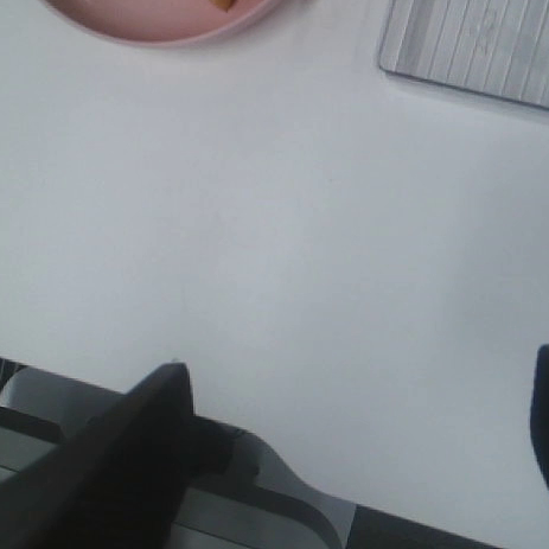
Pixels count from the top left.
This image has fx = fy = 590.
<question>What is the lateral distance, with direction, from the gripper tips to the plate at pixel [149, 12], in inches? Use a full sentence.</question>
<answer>The off-center distance of the plate at pixel [149, 12] from the gripper centerline is 4.5in to the left.</answer>
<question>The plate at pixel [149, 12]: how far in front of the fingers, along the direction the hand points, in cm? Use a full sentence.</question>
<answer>The plate at pixel [149, 12] lies ahead of the gripper tips, along the gripper axis, by 28.0cm.</answer>
